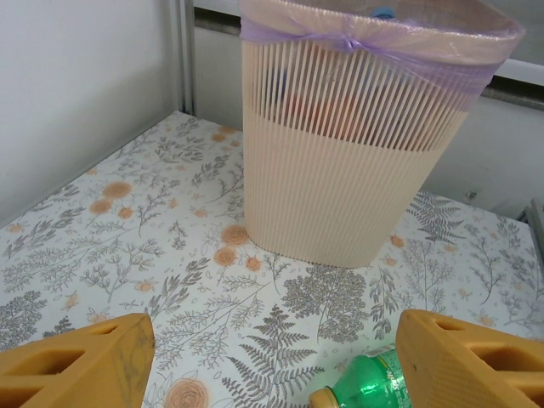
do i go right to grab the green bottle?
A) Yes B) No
A
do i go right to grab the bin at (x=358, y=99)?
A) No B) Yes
B
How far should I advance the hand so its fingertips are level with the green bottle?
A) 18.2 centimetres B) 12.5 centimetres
B
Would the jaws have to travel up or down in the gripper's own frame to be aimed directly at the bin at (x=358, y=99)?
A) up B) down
A
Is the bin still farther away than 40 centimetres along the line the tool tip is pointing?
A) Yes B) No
B
